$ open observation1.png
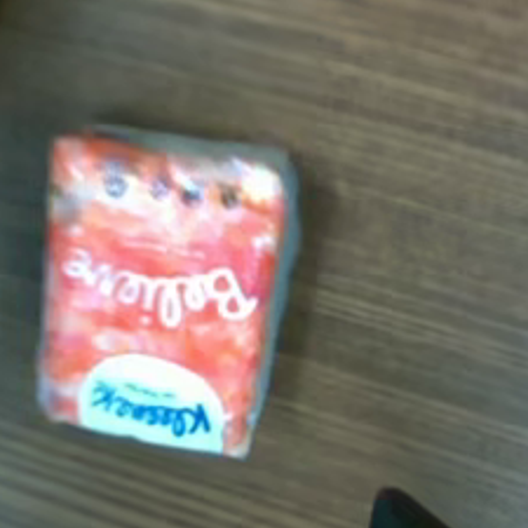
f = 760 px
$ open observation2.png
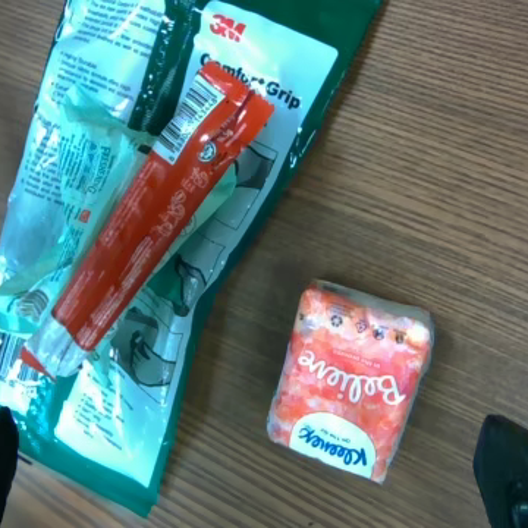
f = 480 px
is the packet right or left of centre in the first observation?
Left.
